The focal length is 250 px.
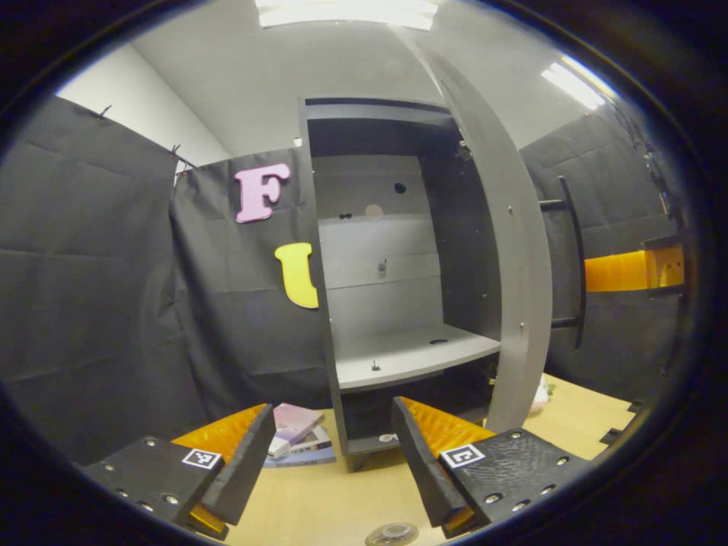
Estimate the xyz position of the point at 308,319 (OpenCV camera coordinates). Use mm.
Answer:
(-234, 226, 992)

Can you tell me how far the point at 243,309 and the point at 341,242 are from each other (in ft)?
1.903

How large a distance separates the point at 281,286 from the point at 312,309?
0.591 ft

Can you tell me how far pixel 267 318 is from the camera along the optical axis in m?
0.958

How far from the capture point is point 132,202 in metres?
0.638

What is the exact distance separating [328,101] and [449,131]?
32.6 centimetres

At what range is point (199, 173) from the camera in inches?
39.80

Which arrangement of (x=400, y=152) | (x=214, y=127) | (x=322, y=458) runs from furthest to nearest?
(x=214, y=127)
(x=400, y=152)
(x=322, y=458)

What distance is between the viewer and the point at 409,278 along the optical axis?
75.3 centimetres

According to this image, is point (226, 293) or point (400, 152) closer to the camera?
point (400, 152)

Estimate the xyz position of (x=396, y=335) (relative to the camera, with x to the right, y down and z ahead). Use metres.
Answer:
(0.099, 0.208, 0.693)

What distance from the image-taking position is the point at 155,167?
0.776 metres

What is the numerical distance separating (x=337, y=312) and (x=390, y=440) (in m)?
0.438

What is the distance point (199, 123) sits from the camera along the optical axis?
5.376 feet

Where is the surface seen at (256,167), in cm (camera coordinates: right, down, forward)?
(-54.9, -64.3, 108.5)

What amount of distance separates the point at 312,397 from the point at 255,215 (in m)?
1.008

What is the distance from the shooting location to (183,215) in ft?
3.072

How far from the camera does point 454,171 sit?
1.913 ft

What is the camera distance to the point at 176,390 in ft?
2.214

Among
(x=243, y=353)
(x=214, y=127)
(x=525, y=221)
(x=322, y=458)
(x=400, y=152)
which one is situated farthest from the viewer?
(x=214, y=127)

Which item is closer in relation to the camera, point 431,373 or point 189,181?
point 431,373

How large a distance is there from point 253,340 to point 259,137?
2867mm

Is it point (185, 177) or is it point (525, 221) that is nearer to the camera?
point (525, 221)
